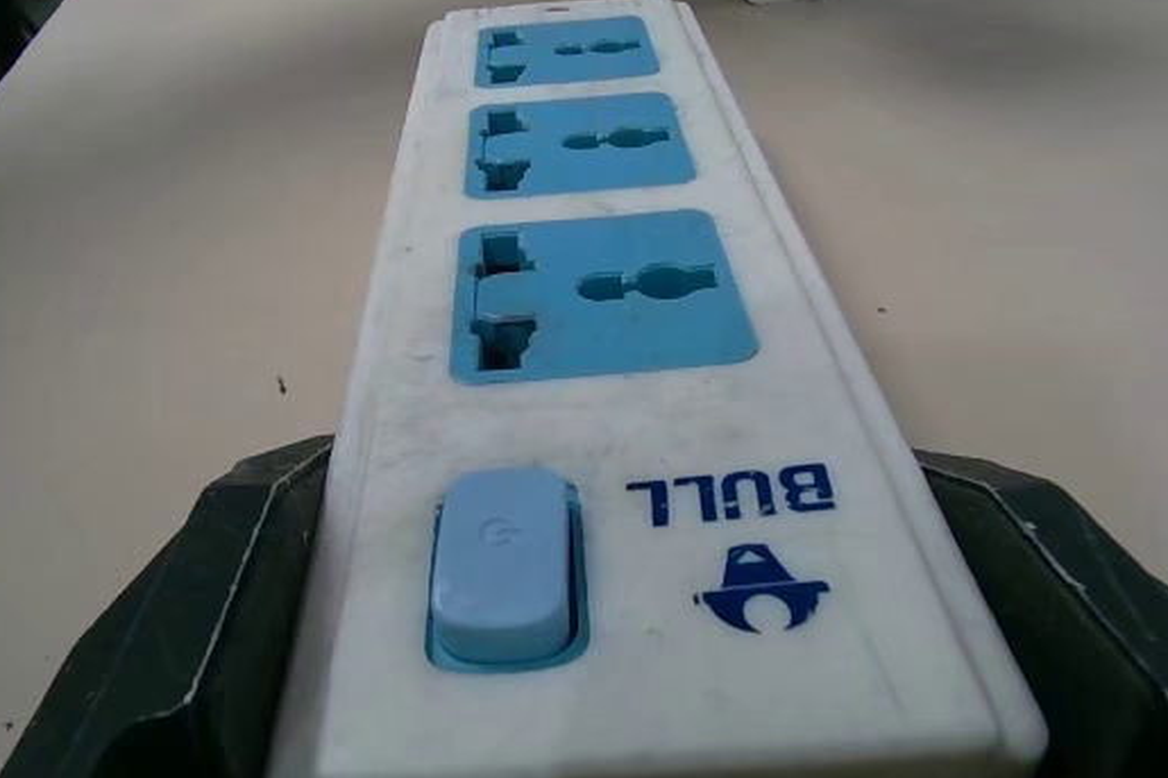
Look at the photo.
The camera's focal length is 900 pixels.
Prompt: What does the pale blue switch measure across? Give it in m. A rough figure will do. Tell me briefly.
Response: 0.01 m or so.

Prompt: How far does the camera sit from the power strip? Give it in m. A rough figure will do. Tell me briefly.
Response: Close to 0.07 m.

